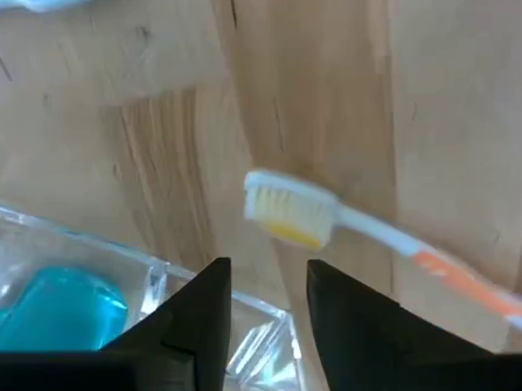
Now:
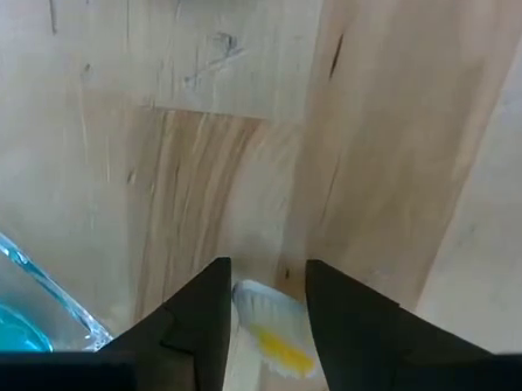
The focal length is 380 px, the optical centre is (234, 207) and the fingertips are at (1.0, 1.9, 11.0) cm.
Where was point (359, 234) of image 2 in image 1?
[318, 151]
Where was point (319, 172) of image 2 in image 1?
[262, 112]
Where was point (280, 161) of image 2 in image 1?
[226, 113]
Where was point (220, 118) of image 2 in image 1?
[163, 96]
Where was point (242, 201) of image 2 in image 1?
[209, 158]
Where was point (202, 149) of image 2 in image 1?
[160, 127]
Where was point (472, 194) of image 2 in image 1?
[401, 84]
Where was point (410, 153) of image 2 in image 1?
[330, 66]
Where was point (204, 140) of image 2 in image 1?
[159, 119]
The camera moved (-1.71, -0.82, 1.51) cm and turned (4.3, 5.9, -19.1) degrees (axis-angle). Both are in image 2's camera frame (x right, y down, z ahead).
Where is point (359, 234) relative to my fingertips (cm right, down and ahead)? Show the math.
Match in image 1: (318, 151)
Lens distortion: small
With the camera's turn undone = (318, 151) rotated by (-4.3, -5.9, 19.1) degrees = (287, 204)
Shift in x = 287 - 359 = -72 px
Pixels from centre = 287 - 234 = 53 px
Depth = (focal length · move right - pixels from centre · move ahead) / shift = (380 · (-1.71) - 53 · 1.51) / (-72) = (-649.8 - 80.03) / (-72) = -729.83 / (-72) = 10.1 cm
Right of the camera = (x - centre x) · depth / focal length = (359 - 234) · 10.1 / 380 = 3.3 cm
Down from the camera = (y - centre y) · depth / focal length = (234 - 207) · 10.1 / 380 = 0.7 cm
From the fingertips = (right, down, depth) - fingertips = (3.3, 0.7, 10.1) - (1.0, 1.9, 11.0) = (2.3, -1.2, -0.9) cm
Between the fingers? maybe
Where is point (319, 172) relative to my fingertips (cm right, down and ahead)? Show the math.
Match in image 1: (262, 112)
Lens distortion: small
With the camera's turn undone = (262, 112) rotated by (-4.3, -5.9, 19.1) degrees = (248, 149)
Shift in x = 248 - 319 = -71 px
Pixels from centre = 248 - 234 = 14 px
Depth = (focal length · move right - pixels from centre · move ahead) / shift = (380 · (-1.71) - 14 · 1.51) / (-71) = (-649.8 - 21.14) / (-71) = -670.94 / (-71) = 9.4 cm
Right of the camera = (x - centre x) · depth / focal length = (319 - 234) · 9.4 / 380 = 2.1 cm
Down from the camera = (y - centre y) · depth / focal length = (172 - 207) · 9.4 / 380 = -0.9 cm
From the fingertips = (right, down, depth) - fingertips = (2.1, -0.9, 9.4) - (1.0, 1.9, 11.0) = (1.1, -2.8, -1.6) cm
Between the fingers? no
